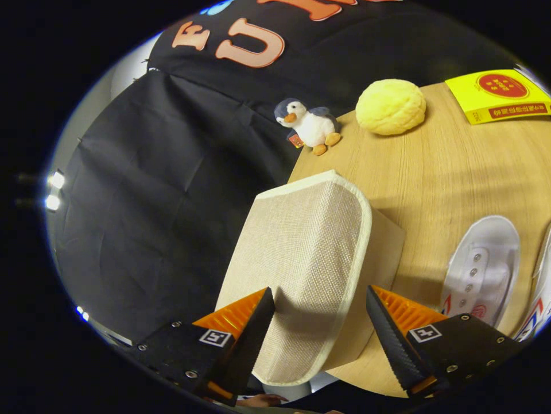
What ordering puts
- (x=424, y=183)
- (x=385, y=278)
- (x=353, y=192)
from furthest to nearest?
(x=424, y=183) → (x=385, y=278) → (x=353, y=192)

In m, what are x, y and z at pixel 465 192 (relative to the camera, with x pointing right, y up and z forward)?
(0.257, 0.028, 0.161)

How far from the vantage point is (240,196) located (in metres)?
0.938

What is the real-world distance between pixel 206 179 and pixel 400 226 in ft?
2.776

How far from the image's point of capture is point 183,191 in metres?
0.831

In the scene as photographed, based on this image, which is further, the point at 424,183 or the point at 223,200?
the point at 223,200

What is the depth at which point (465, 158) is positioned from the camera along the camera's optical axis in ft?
0.553

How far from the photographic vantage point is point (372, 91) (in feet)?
0.880

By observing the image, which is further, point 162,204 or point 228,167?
point 228,167

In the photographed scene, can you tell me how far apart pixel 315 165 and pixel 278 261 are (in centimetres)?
43.8

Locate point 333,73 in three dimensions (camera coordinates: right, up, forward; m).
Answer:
(0.163, 0.540, 0.478)

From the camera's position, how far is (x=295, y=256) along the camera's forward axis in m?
0.145

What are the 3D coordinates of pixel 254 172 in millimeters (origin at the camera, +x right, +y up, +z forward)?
(-113, 201, 961)

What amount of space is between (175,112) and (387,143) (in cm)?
97.3

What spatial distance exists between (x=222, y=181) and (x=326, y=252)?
0.845m

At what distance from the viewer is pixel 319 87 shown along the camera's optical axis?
22.61 inches

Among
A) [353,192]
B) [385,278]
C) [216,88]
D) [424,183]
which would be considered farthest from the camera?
[216,88]

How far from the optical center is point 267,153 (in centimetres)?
96.3

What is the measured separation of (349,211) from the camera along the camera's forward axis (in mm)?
144

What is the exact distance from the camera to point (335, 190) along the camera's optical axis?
14.9 centimetres

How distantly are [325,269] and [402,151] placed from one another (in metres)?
0.322

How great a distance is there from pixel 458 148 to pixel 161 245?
3.592 ft
